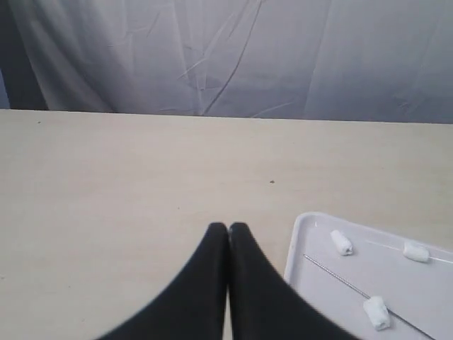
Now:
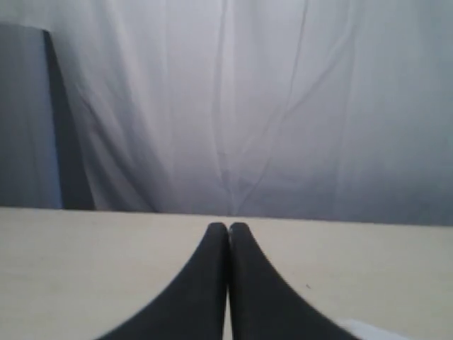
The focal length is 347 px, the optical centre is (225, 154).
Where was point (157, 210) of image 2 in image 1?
[116, 108]
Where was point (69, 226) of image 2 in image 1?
[14, 126]
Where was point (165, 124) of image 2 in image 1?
[118, 8]
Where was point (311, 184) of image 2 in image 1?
[284, 82]
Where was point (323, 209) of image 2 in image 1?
[294, 108]
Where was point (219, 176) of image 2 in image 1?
[184, 73]
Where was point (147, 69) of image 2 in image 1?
out of view
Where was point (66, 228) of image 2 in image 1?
[10, 129]
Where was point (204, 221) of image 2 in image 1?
[169, 121]
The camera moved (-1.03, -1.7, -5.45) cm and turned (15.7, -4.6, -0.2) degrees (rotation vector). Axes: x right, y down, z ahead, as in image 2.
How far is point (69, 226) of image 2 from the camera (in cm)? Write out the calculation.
Same point in image 1: (14, 126)
Lens distortion: small
Corrected for the turn = (14, 126) rotated by (-15.7, 4.6, 0.2) degrees = (48, 220)
Disparity in x = 48 - 69 = -21 px
Pixels from centre = 48 - 225 = -177 px
Depth = (focal length · move right - pixels from centre · move ahead) / disparity = (347 · (-1.03) - (-177) · (-5.45)) / (-21) = (-357.41 - 964.65) / (-21) = -1322.06 / (-21) = 63.0 cm
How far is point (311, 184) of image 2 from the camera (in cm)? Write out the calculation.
Same point in image 1: (284, 82)
Lens distortion: small
Corrected for the turn = (284, 82) rotated by (-15.7, 4.6, 0.2) degrees = (312, 178)
Disparity in y = 178 - 184 = -6 px, too small to triangulate
Estimated depth ≈ 85.5 cm
